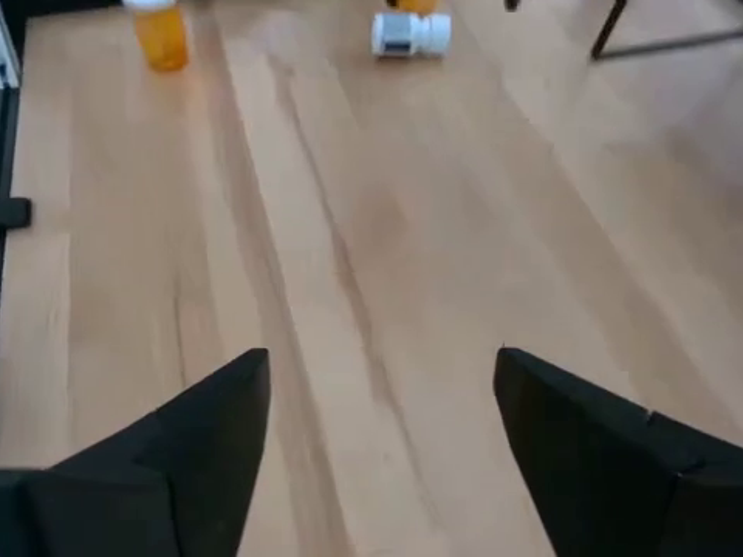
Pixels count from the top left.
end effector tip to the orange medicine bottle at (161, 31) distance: 424 millimetres
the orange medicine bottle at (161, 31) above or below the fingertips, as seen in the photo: Above
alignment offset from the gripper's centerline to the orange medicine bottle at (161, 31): Left: 159 millimetres, then up: 105 millimetres
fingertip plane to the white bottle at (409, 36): 397 millimetres
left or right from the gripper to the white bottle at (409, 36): Right
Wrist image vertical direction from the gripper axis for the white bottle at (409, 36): Up
